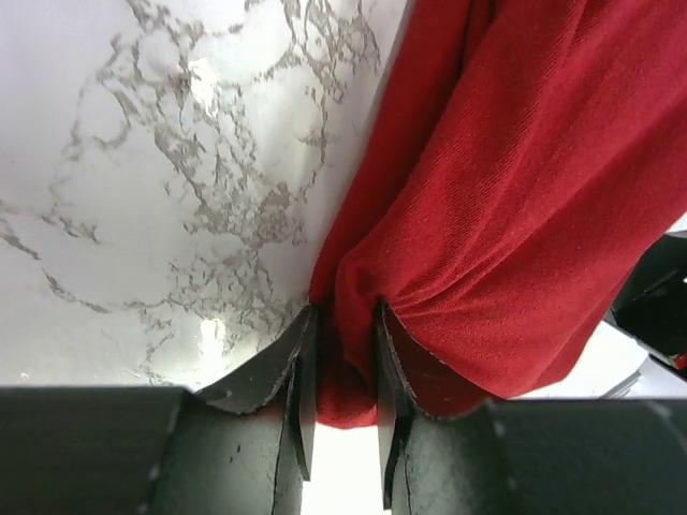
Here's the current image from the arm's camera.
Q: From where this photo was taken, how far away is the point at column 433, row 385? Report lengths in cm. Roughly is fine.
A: About 8 centimeters from the camera.
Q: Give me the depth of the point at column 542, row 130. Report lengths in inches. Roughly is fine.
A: Its depth is about 5 inches.
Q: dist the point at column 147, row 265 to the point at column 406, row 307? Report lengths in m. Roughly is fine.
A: Looks like 0.09 meters.
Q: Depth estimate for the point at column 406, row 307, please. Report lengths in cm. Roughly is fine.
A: 15 centimeters or so.
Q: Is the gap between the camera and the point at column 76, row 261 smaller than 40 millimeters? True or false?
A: false
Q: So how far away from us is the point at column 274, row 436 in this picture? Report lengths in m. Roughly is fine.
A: Looks like 0.07 meters.
